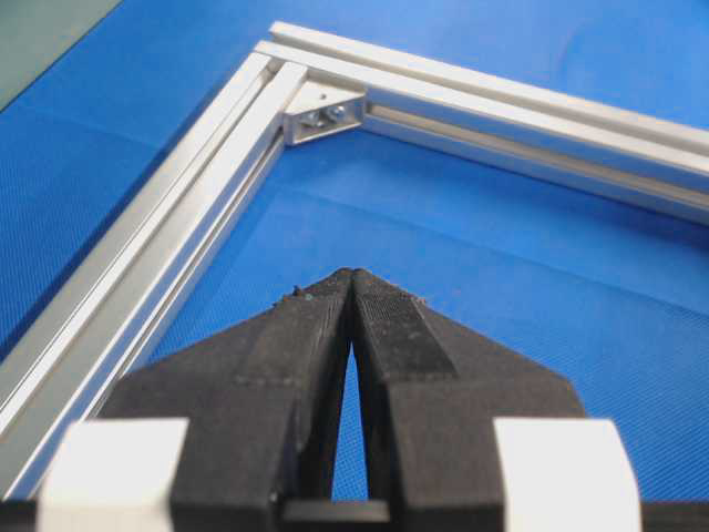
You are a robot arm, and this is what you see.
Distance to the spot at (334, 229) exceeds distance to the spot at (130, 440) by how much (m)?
0.225 meters.
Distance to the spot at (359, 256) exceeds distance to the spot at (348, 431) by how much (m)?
0.049 meters.
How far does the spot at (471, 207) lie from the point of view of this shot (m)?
0.303 meters.
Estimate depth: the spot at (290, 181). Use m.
0.308 meters.
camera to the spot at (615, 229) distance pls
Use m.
0.298 meters.
